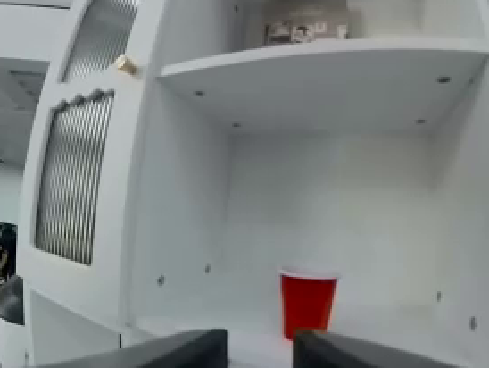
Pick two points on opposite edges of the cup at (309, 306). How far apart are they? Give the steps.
True size ≈ 5.3 cm
Edges: (282, 306), (332, 306)
Size in pixels = 332 - 282 = 50 px
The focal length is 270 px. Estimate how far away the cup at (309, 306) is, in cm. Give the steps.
Depth = focal length * true size / size in pixels = 270 * 5.3 / 50 = 28.6 cm
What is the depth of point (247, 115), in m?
0.440
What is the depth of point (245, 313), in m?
0.361
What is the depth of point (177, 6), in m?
0.352
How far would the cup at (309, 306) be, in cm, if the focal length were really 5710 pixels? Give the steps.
Depth = focal length * true size / size in pixels = 5710 * 5.3 / 50 = 605.3 cm
